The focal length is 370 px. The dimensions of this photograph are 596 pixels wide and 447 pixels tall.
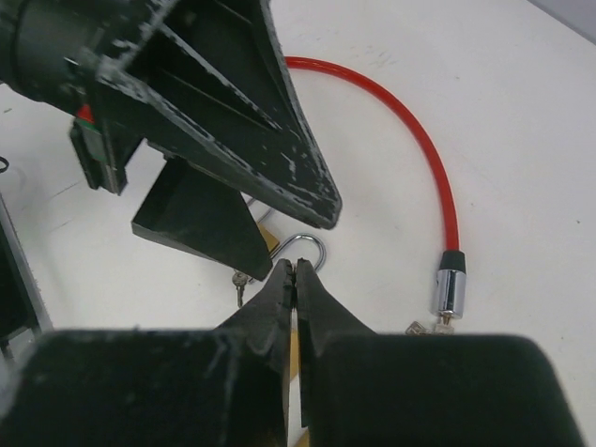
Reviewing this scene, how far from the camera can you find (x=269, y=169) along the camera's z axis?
0.395 feet

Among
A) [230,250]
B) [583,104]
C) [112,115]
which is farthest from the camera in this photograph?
[583,104]

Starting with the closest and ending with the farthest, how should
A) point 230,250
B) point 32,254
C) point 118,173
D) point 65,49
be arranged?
point 65,49, point 118,173, point 230,250, point 32,254

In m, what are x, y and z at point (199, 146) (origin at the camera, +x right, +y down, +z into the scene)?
(-0.029, -0.023, 0.108)

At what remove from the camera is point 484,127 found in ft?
1.362

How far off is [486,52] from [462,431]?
0.544 m

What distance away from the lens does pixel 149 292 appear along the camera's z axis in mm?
353

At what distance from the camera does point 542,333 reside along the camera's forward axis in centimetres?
32.1

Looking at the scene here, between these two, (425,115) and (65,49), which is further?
(425,115)

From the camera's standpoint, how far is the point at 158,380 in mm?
31

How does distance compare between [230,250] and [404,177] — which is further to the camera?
[404,177]

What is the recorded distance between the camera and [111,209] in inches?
15.45

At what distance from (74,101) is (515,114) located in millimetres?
446

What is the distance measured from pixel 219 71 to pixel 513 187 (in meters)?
0.363

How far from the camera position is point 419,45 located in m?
0.473

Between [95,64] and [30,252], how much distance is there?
36.8cm

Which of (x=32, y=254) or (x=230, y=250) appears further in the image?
(x=32, y=254)

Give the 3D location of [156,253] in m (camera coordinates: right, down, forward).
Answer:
(-0.144, 0.030, 0.369)

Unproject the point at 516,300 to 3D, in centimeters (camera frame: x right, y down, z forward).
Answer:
(20.2, 7.2, 33.4)

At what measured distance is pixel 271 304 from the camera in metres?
0.096

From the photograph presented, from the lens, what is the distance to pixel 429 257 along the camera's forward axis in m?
0.355

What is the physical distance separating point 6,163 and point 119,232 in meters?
0.149

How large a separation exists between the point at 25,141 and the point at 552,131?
616 mm
